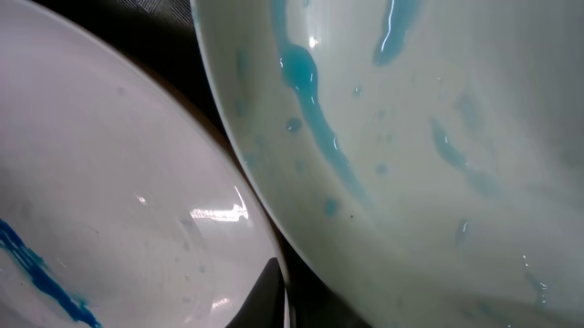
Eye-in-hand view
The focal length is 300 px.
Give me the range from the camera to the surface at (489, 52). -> 6.6 cm
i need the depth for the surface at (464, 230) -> 8.3 cm
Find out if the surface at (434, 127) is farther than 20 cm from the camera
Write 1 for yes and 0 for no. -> 0
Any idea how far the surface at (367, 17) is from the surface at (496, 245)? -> 7.2 cm
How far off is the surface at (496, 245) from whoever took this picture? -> 8.3 cm
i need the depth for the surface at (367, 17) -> 6.8 cm
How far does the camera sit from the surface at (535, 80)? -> 6.6 cm
